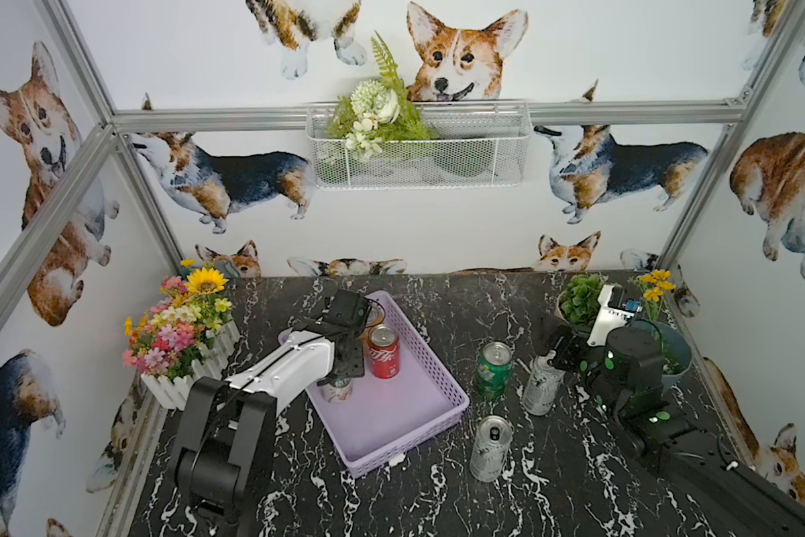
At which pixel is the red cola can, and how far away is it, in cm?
(384, 339), 97.5 cm
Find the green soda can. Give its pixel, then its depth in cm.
(493, 372), 95.6 cm
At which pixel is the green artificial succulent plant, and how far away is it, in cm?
(581, 300), 99.8 cm
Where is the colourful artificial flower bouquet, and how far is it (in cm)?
(167, 341), 89.3 cm
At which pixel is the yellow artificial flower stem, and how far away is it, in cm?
(653, 284), 96.3 cm
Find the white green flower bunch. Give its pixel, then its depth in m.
(378, 111), 0.792 m
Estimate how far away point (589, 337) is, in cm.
72.3
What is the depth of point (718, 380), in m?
1.091
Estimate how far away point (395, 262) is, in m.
1.257
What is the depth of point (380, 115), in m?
0.787
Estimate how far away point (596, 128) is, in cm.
99.6
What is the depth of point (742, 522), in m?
0.502
